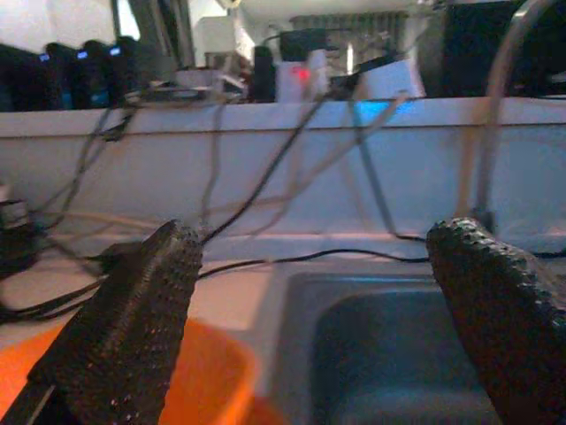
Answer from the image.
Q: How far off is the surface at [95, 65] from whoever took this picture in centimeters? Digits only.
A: 55.1
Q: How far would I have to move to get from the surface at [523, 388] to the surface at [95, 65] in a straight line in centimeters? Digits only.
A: 65.0
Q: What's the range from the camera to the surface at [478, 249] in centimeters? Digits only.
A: 8.0
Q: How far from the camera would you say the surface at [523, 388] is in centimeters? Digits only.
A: 6.3
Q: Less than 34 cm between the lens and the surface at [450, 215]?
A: No
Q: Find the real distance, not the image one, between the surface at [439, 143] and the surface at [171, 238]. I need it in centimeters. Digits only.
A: 47.1
